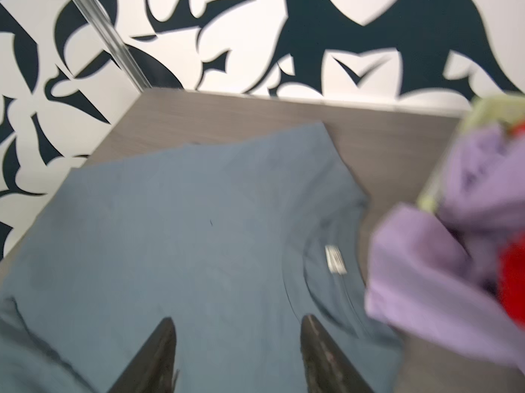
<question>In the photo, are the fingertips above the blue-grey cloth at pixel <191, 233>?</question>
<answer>No.</answer>
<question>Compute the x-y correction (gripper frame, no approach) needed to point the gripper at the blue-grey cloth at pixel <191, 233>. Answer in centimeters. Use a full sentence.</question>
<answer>The sideways and vertical offset from the gripper's axis to the blue-grey cloth at pixel <191, 233> is 7.4 cm left and 15.9 cm down.</answer>
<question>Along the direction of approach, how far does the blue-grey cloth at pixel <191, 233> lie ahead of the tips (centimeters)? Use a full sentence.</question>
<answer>Measured along the approach axis, the fingertips are short of the blue-grey cloth at pixel <191, 233> by 26.1 cm.</answer>
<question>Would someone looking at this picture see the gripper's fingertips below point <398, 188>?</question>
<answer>Yes.</answer>
